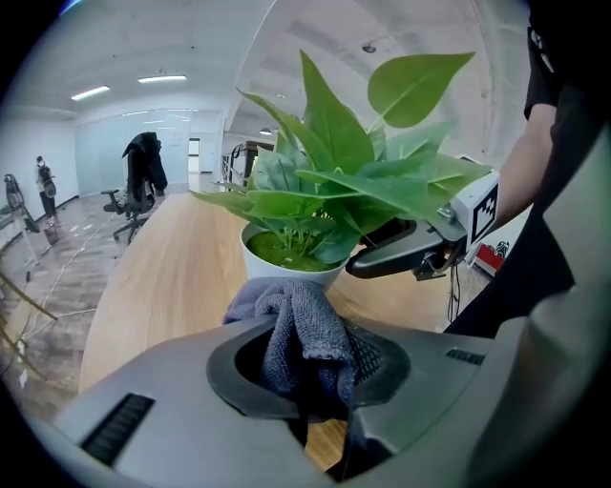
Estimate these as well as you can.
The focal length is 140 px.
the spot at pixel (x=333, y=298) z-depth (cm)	23
